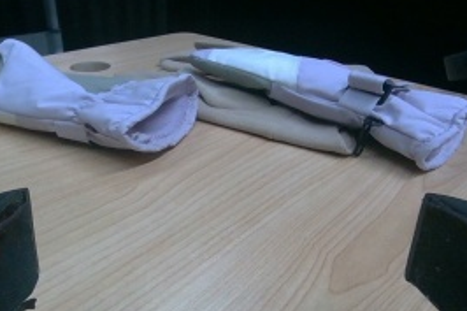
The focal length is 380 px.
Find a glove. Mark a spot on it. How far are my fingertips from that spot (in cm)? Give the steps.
Where the fingertips would meet: pixel (218, 217), depth ≈ 11.4 cm
Glove: pixel (415, 118), depth ≈ 26.7 cm
Ahead = object depth - fingertip depth = 26.7 - 11.4 = 15.3 cm
Right of the fingertips ≈ 15.2 cm
Down from the fingertips ≈ -5.9 cm
Straight-line distance = sqrt(ahead^2 + right^2 + down^2) = sqrt(15.3^2 + 15.2^2 + (-5.9)^2) = 22.4 cm
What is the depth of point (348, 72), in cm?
30.2
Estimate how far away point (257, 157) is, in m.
0.282
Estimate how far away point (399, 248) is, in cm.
20.1
